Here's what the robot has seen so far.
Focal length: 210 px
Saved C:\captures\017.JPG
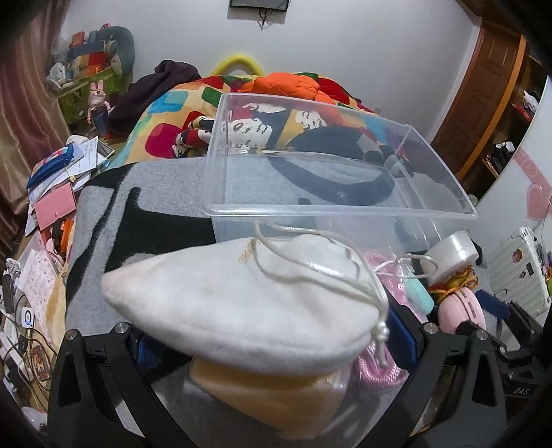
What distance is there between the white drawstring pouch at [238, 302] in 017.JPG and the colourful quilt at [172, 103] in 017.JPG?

0.732 m

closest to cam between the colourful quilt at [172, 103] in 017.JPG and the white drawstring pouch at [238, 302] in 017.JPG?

the white drawstring pouch

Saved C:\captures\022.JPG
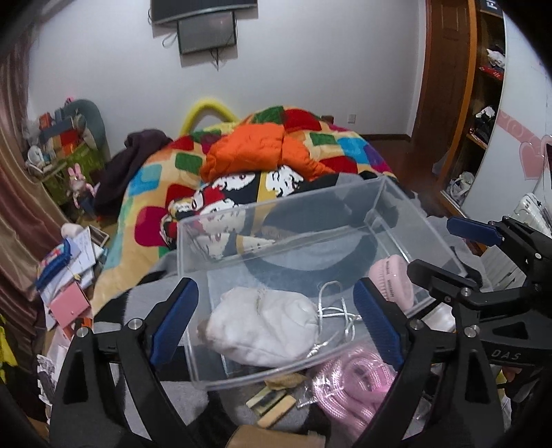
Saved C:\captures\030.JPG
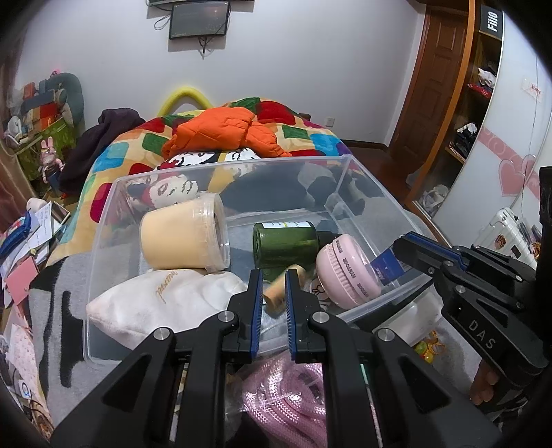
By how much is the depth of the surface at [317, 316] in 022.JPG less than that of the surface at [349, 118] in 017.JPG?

0.056 m

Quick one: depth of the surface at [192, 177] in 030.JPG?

0.179 m

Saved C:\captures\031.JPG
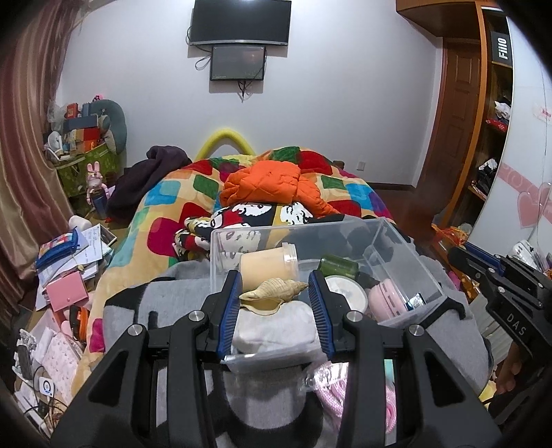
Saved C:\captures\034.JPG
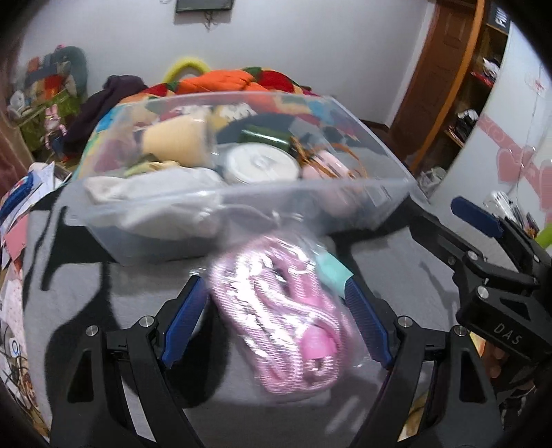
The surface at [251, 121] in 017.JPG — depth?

0.211 m

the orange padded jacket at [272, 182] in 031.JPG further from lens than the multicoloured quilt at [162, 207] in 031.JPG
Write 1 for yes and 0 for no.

0

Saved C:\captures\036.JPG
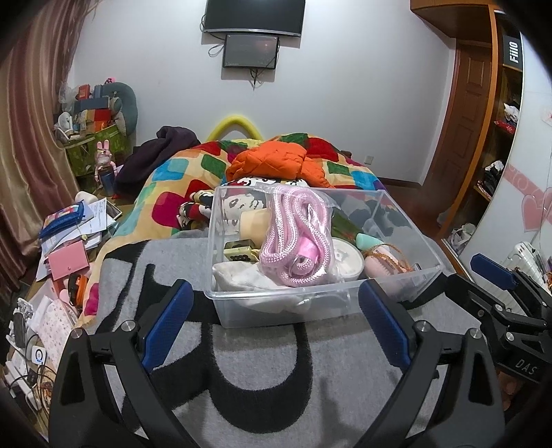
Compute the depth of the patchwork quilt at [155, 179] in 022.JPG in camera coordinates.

0.617 m

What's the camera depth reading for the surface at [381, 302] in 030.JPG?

0.110 m

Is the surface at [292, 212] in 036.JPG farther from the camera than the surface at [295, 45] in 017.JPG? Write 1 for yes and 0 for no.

0

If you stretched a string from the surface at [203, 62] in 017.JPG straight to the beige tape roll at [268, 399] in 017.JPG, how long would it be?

1.800 m

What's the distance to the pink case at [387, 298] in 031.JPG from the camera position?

0.201 m

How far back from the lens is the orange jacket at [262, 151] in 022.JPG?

0.391 m

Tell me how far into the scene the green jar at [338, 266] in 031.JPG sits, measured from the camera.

0.257 m

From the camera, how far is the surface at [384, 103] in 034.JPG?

1.891 m

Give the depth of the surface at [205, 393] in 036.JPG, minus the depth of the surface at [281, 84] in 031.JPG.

-1.269 m

